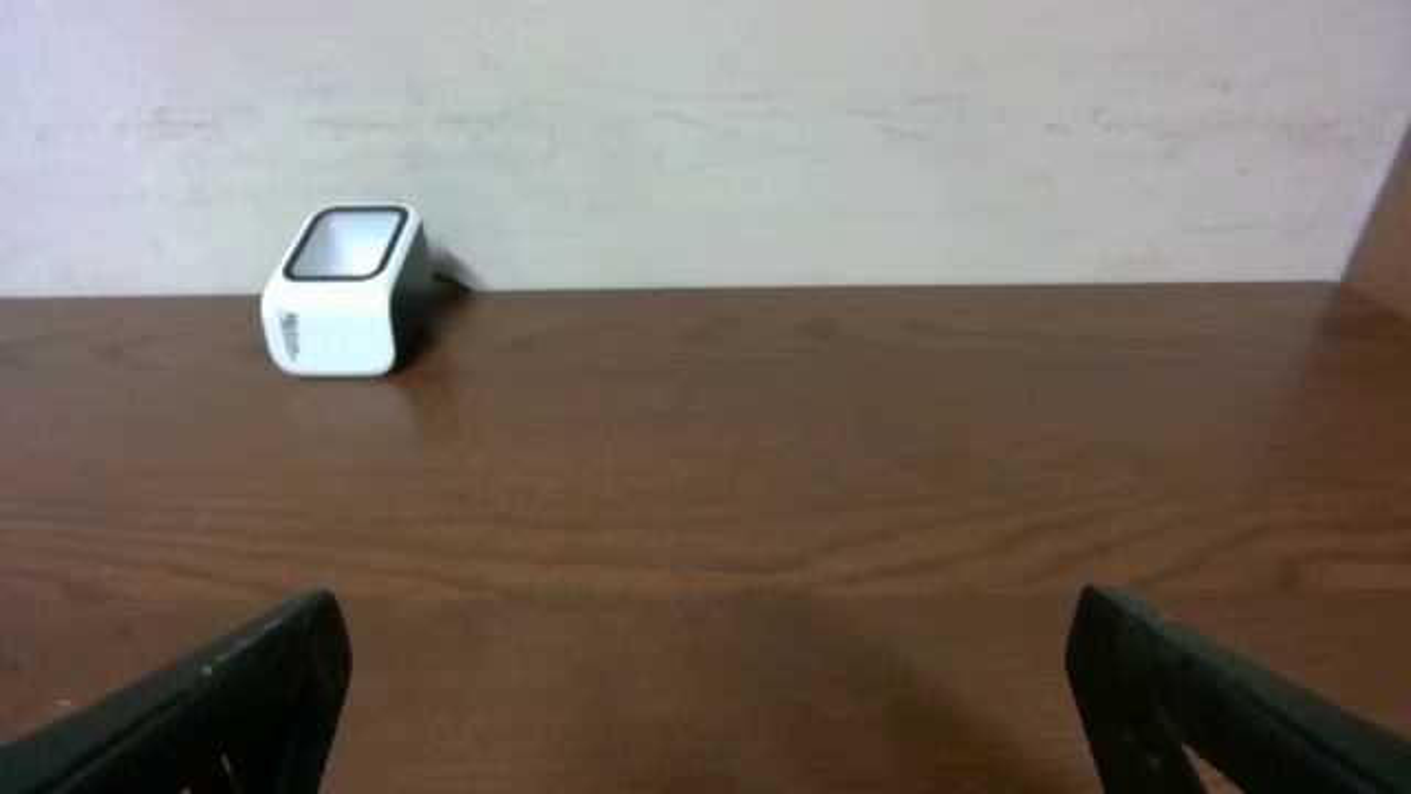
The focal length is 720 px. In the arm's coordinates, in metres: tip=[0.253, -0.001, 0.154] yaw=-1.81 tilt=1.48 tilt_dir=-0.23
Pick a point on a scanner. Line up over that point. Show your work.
Scanner: pixel (345, 287)
Where the gripper would land: below the image
Gap right in the image ≈ -0.237 m
Gap up in the image ≈ 0.369 m
Image right, in the arm's axes = (cos(yaw), sin(yaw)) = (cos(-1.81), sin(-1.81)) = (-0.237, -0.972)
Image up, in the arm's axes = (-sin(yaw), cos(yaw)) = (0.972, -0.237)
Move = gap right × image right + gap up × image up = -0.237 × (-0.237, -0.972) + 0.369 × (0.972, -0.237) = (0.415, 0.143) m
Target = tip + move = (0.253, -0.001) + (0.415, 0.143) = (0.668, 0.142) m
Length of the move = √(0.415² + 0.143²) = 0.439 m
Lined up before the move (within 0.02 m)? 0.439 ≥ 0.02, so no
